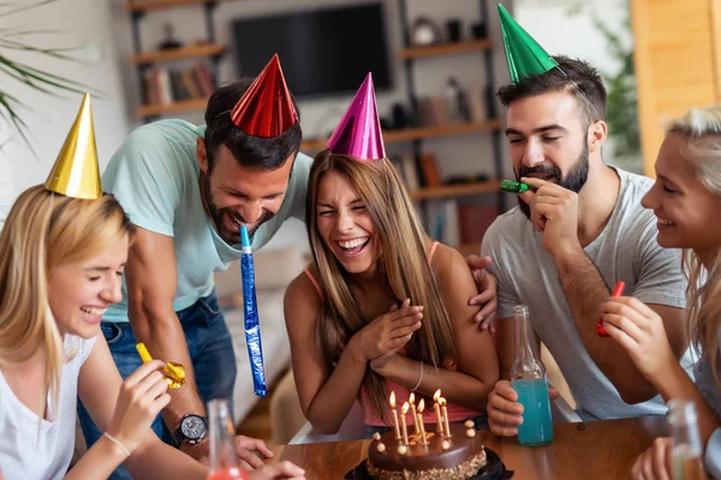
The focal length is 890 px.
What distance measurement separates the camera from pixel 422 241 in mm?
2172

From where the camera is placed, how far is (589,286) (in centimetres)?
195

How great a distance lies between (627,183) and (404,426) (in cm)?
96

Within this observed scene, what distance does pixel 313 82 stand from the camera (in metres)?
6.28

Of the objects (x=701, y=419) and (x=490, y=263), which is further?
(x=490, y=263)

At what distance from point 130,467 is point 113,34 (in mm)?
5081

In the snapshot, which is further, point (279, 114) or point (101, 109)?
point (101, 109)

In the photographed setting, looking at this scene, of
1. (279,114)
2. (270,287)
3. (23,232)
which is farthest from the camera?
(270,287)

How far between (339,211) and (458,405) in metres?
0.55

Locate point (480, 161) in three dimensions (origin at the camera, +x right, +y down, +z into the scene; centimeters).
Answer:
(86, -57, 638)

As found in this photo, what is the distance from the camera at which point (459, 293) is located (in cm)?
215

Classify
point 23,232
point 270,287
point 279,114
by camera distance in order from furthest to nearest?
point 270,287, point 279,114, point 23,232

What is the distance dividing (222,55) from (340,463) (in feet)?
16.7

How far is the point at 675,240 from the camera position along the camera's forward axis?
174 centimetres

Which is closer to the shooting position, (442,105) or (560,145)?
(560,145)

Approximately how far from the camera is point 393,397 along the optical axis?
1659 millimetres

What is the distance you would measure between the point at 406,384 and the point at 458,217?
4.21 m

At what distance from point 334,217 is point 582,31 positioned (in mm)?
4199

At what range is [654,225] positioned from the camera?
6.78ft

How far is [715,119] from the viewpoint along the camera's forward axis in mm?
1690

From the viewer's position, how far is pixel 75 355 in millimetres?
1729

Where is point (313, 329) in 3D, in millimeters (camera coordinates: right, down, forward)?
(-117, 220, 2178)

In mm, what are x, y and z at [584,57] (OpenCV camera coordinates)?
(1476, -1207, 5840)
